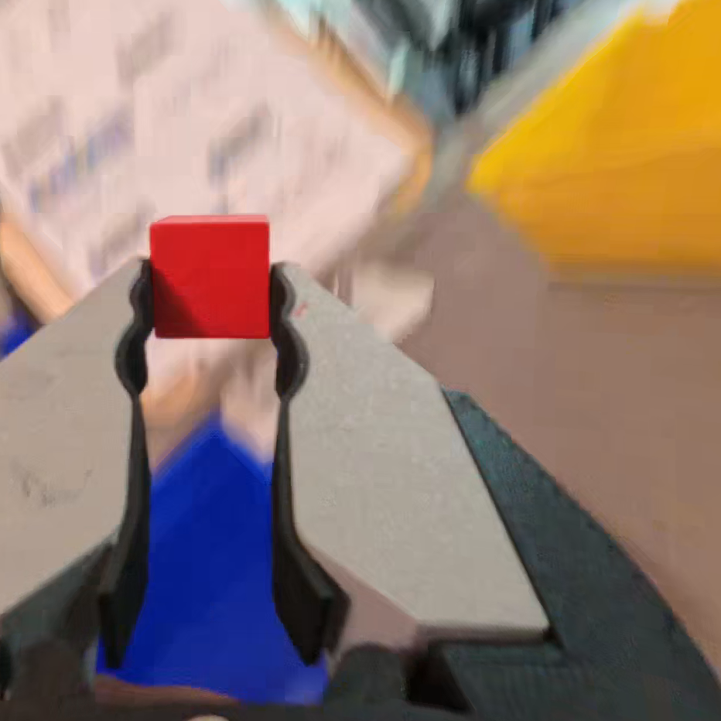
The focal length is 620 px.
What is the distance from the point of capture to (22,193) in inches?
19.11

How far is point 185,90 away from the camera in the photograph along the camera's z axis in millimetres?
520

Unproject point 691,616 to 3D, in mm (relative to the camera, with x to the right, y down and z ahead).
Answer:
(121, 98, 291)

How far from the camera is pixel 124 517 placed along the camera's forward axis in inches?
2.79

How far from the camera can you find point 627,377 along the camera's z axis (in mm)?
405

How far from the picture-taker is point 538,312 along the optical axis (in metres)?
0.499

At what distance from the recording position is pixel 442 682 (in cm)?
6.6

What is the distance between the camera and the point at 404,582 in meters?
0.072

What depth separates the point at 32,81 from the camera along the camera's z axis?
513mm

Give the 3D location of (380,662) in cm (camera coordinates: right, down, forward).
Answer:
(0.0, 2.8, 6.3)

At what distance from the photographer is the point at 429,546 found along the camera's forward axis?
3.01 inches

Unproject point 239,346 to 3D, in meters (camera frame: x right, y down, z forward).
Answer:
(-0.102, -0.013, 0.483)
